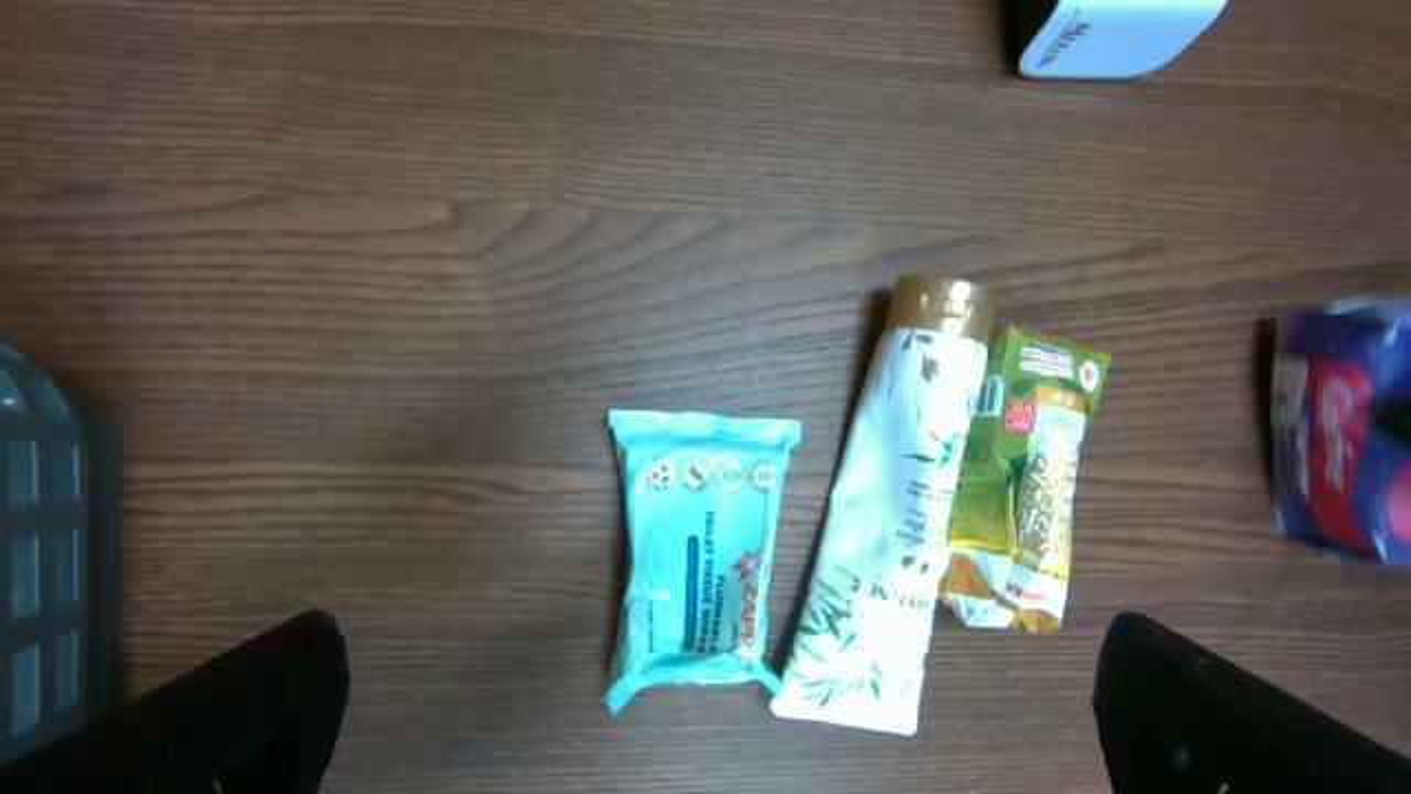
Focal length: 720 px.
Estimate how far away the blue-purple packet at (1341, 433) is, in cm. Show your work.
Actual size ≈ 12.2 cm
Edge pixels: (1341, 303), (1341, 550)
Size in pixels = 550 − 303 = 247 px
Depth = focal length × actual size / size in pixels = 720 × 12.2 / 247 = 35.6 cm
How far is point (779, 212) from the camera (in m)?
0.358
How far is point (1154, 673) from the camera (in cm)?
8.1
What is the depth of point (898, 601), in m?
0.313
